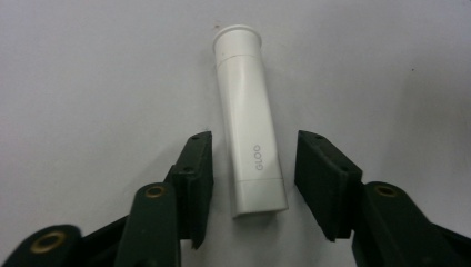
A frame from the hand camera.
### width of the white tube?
Around 0.8 inches, I'd say.

